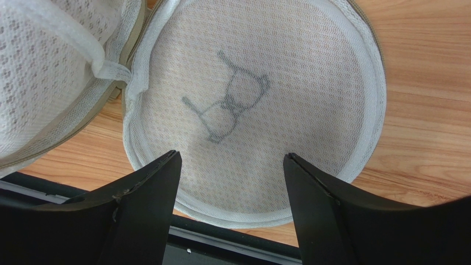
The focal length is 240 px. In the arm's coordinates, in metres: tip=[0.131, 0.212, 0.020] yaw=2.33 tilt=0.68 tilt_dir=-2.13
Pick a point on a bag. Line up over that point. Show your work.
Bag: pixel (249, 76)
Spot straight below the gripper: (234, 154)
Error right in the image ≈ 0.009 m
Error up in the image ≈ 0.050 m
Image right, in the arm's axes = (cos(yaw), sin(yaw)) = (cos(2.33), sin(2.33)) = (-0.688, 0.725)
Image up, in the arm's axes = (-sin(yaw), cos(yaw)) = (-0.725, -0.688)
Move = error right × image right + error up × image up = 0.009 × (-0.688, 0.725) + 0.050 × (-0.725, -0.688) = (-0.042, -0.028) m
New position = tip + move = (0.131, 0.212) + (-0.042, -0.028) = (0.089, 0.184) m
Length of the move = √((-0.042)² + (-0.028)²) = 0.050 m
Lined up to begin with (within 0.02 m)? 0.050 ≥ 0.02, so no
